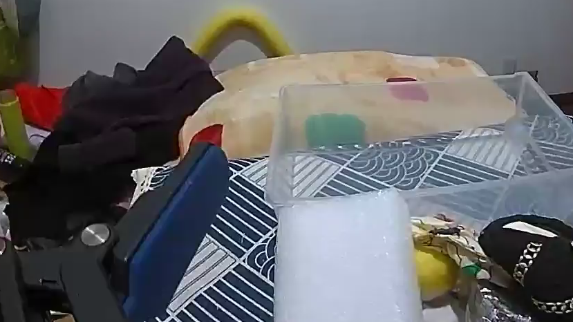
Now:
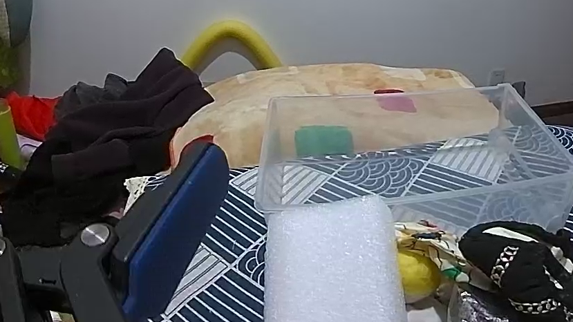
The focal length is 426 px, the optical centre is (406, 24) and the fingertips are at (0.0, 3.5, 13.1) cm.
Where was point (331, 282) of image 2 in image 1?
[345, 280]
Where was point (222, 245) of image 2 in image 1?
[231, 239]
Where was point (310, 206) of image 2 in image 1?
[322, 200]
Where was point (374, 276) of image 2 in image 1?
[389, 274]
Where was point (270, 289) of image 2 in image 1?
[281, 287]
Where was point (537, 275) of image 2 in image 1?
[560, 272]
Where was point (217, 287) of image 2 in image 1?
[225, 282]
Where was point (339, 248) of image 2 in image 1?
[353, 244]
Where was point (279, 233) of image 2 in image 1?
[291, 228]
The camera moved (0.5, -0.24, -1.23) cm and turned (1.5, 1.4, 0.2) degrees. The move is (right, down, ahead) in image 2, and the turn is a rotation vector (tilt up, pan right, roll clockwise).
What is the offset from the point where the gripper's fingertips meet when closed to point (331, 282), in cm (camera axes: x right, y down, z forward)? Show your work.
Same point in image 1: (345, 280)
Lens distortion: too large to triangulate
Depth by eye ≈ 20.3 cm
Right of the camera ≈ -4.2 cm
Down from the camera ≈ 14.4 cm
From the fingertips = (right, down, depth) - fingertips = (-4.2, 14.4, 20.3) - (0.0, 3.5, 13.1) = (-4.2, 10.9, 7.2) cm
Would the fingertips close on that exact spot? no
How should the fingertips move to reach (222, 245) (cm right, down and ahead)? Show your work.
Same point in image 1: (231, 239)
Lens distortion: too large to triangulate
Depth by eye ≈ 29.3 cm
Right of the camera ≈ -15.2 cm
Down from the camera ≈ 18.3 cm
From the fingertips = (right, down, depth) - fingertips = (-15.2, 18.3, 29.3) - (0.0, 3.5, 13.1) = (-15.2, 14.8, 16.2) cm
Would the fingertips close on that exact spot? no
